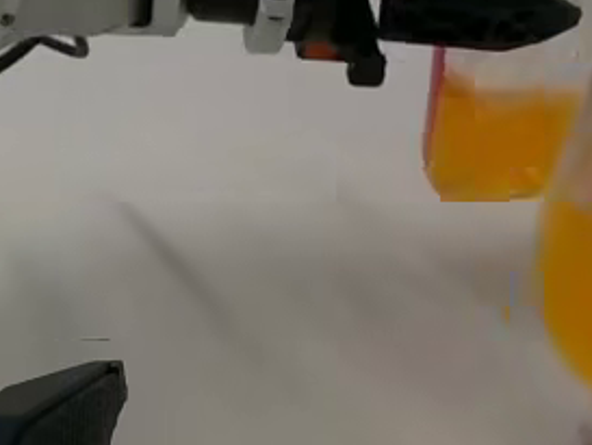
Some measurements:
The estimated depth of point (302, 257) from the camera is 40.8 cm.
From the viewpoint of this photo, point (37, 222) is 41.6 cm away.
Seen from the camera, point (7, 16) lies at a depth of 26.6 cm.
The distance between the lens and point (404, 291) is 38.9 cm.
